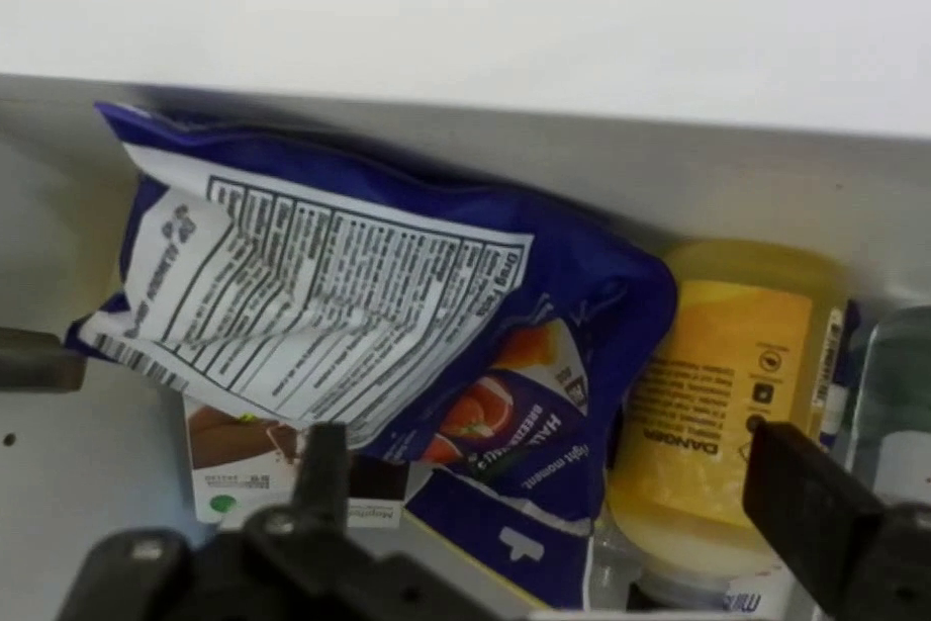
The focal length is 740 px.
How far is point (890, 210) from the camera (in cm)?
14.3
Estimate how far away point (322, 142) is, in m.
0.176
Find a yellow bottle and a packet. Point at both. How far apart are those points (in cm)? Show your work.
Yellow bottle: pixel (738, 370), depth ≈ 17.9 cm
Packet: pixel (424, 309), depth ≈ 19.1 cm
Difference across the image ≈ 7.7 cm
Depth difference = 19.1 - 17.9 = 1.2 cm
Total distance = √(difference across the image² + depth difference²) = √(7.7² + 1.2²) = 7.8 cm
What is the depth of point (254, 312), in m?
0.194
